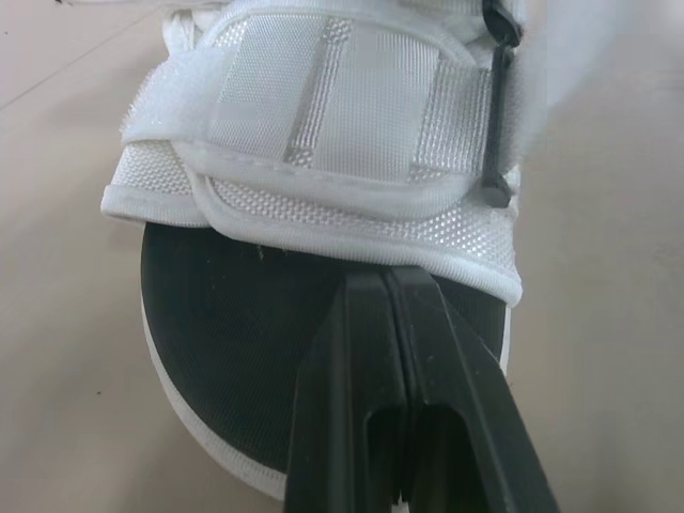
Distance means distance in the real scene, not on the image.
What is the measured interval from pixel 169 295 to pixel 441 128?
2.95 inches

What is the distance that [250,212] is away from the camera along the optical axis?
0.093 metres

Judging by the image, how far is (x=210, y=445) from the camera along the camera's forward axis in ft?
0.293

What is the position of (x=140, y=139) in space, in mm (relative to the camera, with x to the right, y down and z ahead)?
(-52, -30, 107)

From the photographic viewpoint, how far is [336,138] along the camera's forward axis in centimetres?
9.2

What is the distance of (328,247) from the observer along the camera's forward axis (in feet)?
0.295

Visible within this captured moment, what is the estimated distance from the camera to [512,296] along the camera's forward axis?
0.329 ft

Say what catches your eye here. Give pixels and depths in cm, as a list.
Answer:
- black insole [235,343]: 9.4 cm

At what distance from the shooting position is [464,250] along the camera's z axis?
3.69 inches

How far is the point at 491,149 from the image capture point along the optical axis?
95 millimetres

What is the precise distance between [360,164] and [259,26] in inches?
1.83

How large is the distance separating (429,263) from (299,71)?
0.053m

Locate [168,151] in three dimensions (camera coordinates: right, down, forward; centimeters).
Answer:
(-4.4, -2.6, 10.5)

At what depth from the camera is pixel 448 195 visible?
9.3 cm

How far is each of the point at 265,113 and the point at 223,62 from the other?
0.022 metres
